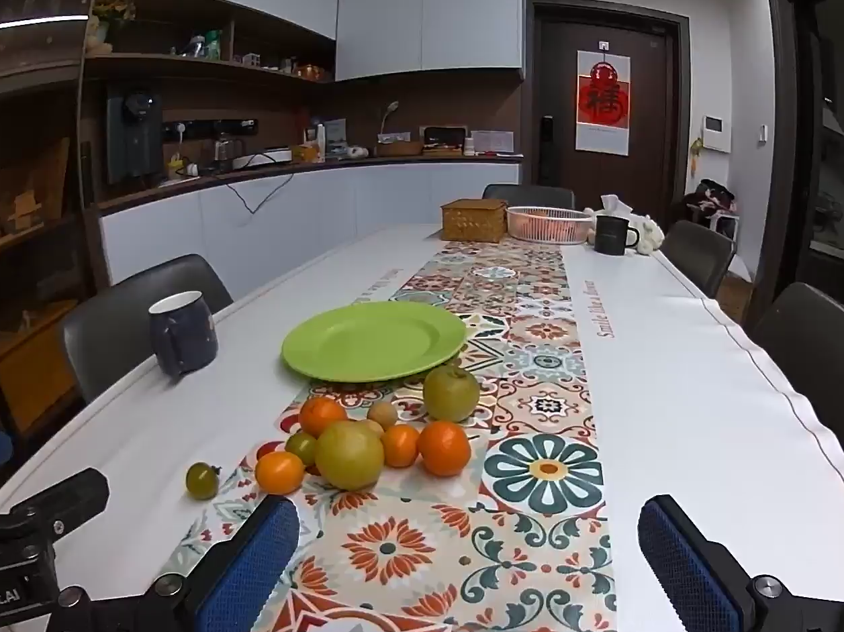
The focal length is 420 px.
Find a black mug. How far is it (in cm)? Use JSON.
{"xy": [180, 319], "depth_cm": 40.3}
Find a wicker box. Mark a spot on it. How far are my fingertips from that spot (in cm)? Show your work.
Where the fingertips would meet: pixel (472, 488), depth ≈ 12.9 cm
Wicker box: pixel (468, 219), depth ≈ 104.0 cm
Forward = object depth − fingertip depth = 104.0 − 12.9 = 91.1 cm
Right of the fingertips ≈ -0.2 cm
Down from the fingertips ≈ -44.4 cm
Distance = √(forward² + right² + down²) = √(91.1² + (-0.2)² + (-44.4)²) = 101.3 cm
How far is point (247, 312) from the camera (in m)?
0.618
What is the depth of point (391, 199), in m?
2.072
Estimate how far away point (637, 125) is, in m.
2.035
